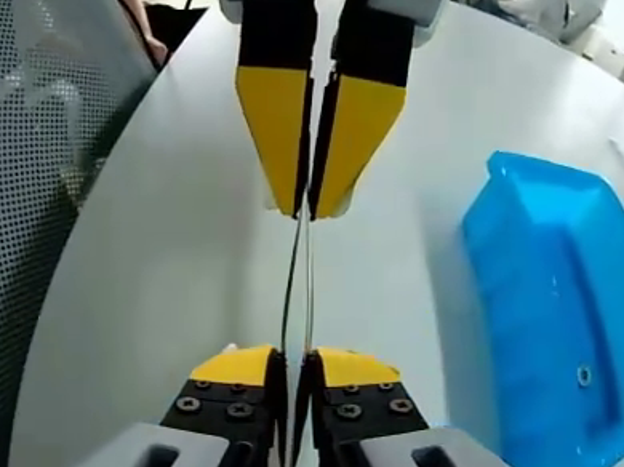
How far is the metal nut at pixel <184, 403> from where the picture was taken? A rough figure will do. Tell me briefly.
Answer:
That's 0.07 m.
